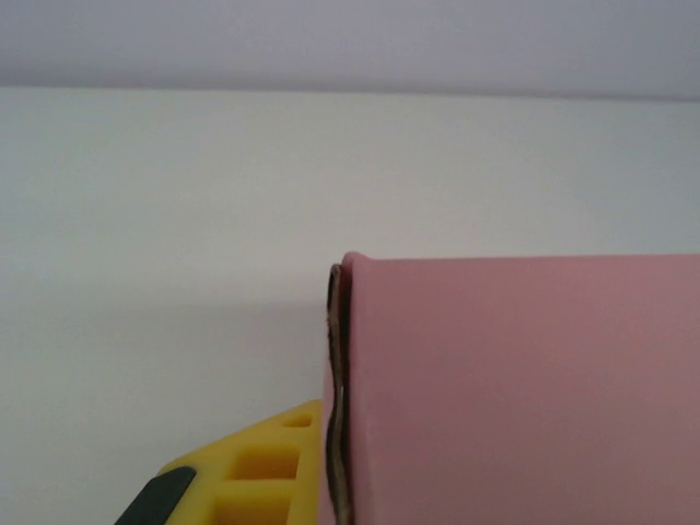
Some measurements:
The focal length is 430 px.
Prompt: Does the point at column 33, row 382 or the point at column 302, row 69 sit farther from the camera?
Response: point at column 302, row 69

Prompt: Does the point at column 189, row 406 or the point at column 65, row 303 sit farther from the camera?
Response: point at column 65, row 303

Prompt: Does the point at column 138, row 170 or the point at column 251, row 254 sit farther from the camera?
Response: point at column 138, row 170

Prompt: Distance of the point at column 160, row 327 from the lens (inches)? A rough figure will do. Number only.
Response: 9

Prompt: Between the point at column 302, row 69 and the point at column 189, row 406, how far is it (inches)? A rough figure will do. Number only.
Response: 16

